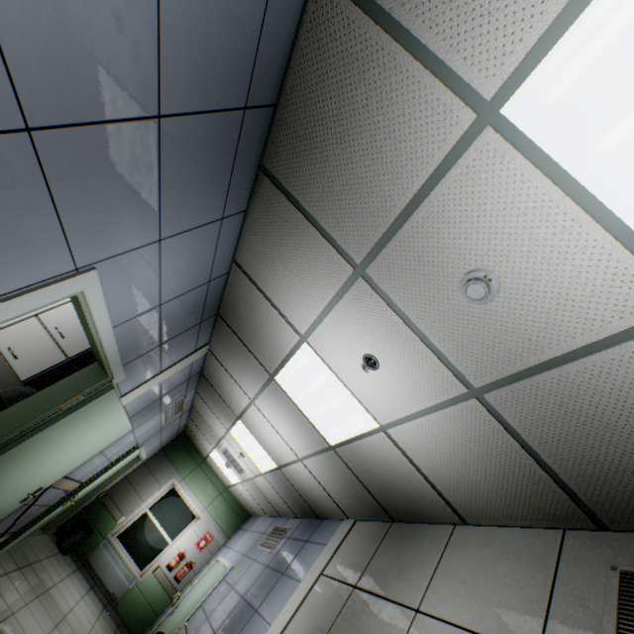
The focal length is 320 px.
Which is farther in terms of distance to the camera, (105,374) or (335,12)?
(105,374)

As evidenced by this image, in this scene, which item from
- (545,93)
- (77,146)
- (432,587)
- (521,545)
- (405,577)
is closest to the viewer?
(545,93)

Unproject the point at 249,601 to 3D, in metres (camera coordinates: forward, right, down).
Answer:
(4.35, -0.93, 3.91)

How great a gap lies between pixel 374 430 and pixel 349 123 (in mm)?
2309

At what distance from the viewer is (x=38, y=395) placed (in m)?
2.76

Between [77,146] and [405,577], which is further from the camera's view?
[405,577]

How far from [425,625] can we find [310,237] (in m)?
2.68

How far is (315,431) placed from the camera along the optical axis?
3.51 metres

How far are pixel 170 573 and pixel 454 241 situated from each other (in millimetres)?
9865

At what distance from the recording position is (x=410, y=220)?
63.6 inches

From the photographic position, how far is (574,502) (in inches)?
70.4

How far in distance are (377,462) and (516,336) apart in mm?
1934

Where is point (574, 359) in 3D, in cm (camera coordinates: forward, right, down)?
(144, 117, 19)

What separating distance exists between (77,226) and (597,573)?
314cm

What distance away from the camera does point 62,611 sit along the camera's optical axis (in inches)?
201

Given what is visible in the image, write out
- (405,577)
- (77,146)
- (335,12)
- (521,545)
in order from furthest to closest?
1. (405,577)
2. (521,545)
3. (335,12)
4. (77,146)

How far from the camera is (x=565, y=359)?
4.80 ft

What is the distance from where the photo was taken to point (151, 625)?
7.05 m

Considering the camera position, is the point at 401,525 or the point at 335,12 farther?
the point at 401,525

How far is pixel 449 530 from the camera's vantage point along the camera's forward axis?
8.70 feet

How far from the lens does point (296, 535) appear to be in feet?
16.6

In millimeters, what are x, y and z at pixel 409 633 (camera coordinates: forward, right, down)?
(2133, 623, 2129)

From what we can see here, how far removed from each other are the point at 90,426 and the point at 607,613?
4.13m
